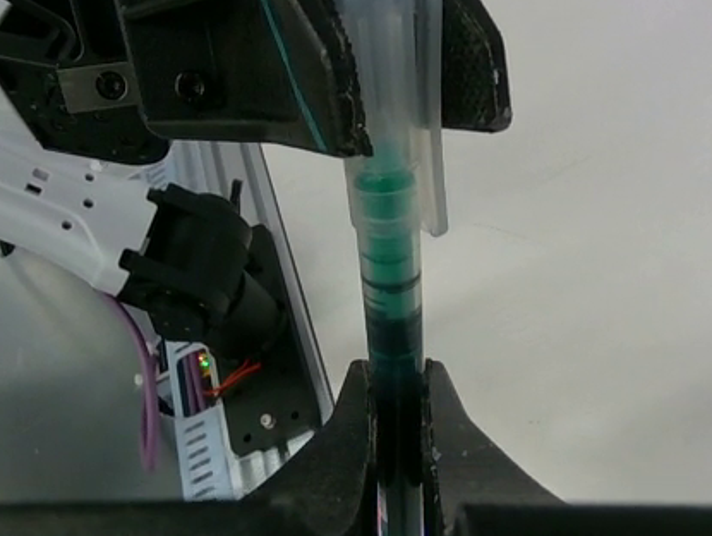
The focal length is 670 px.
[INFO] lens-to-translucent pen cap at pixel [378, 60] distance: 9.1 cm.
[INFO] 3D distance between the green pen at pixel [390, 310] and the spot at [251, 346]: 40.8 cm.
[INFO] distant one of the spot at [580, 495], the green pen at pixel [390, 310]: The spot at [580, 495].
[INFO] camera range to the spot at [301, 225]: 58.8 cm.
